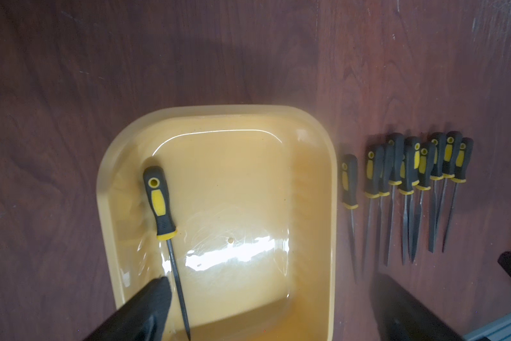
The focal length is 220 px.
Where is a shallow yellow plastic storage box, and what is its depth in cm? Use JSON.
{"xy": [248, 161], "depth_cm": 21.8}
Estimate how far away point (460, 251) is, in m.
0.370
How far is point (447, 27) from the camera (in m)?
0.279
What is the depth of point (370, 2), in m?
0.236
